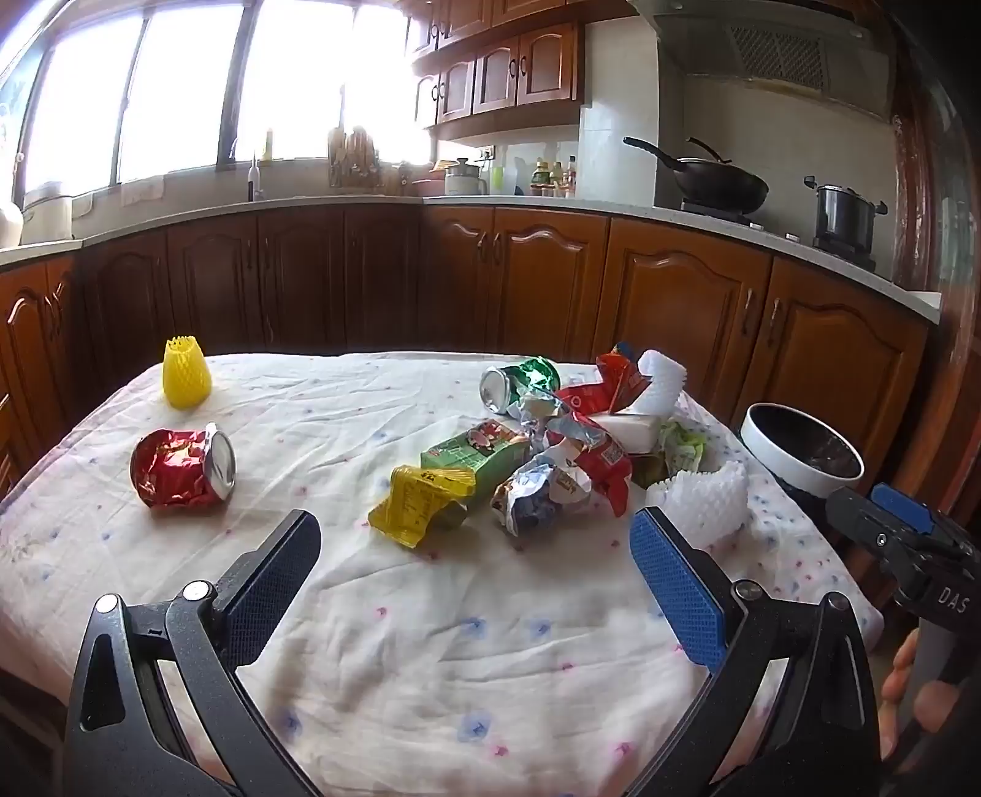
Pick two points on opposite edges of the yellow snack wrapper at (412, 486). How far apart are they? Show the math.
Physical span ≈ 3.7 cm
Edges: (395, 468), (437, 514)
Apparent span = √((437 - 395)² + (514 - 468)²) = 62 px
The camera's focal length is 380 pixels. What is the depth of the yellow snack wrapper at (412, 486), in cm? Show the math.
Distance = focal length · physical span / apparent span = 380 · 3.7 / 62 = 22.7 cm
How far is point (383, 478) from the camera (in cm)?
28.8
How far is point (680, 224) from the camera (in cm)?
71.6
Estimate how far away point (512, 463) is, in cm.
29.5
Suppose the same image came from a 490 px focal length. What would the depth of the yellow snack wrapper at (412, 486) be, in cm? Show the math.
Distance = focal length · physical span / apparent span = 490 · 3.7 / 62 = 29.2 cm
